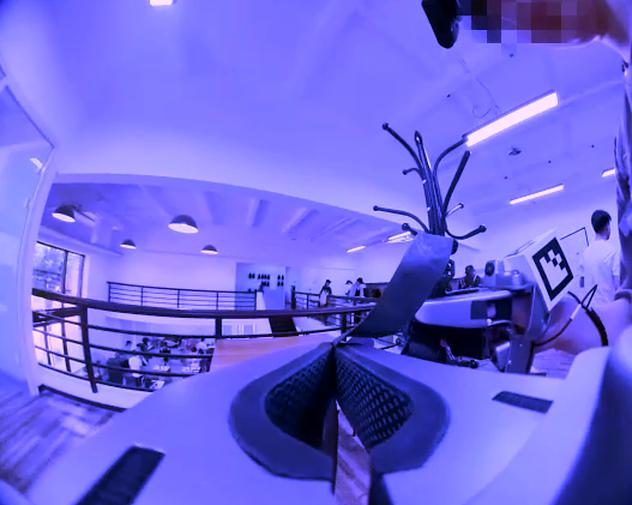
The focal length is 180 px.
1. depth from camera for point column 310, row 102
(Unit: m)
2.14 meters
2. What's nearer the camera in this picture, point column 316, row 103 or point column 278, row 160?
point column 278, row 160
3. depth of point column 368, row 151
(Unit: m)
2.50 meters
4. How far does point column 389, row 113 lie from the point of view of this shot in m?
2.12 meters
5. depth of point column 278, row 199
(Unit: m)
1.90 meters
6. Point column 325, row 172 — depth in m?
2.09 meters
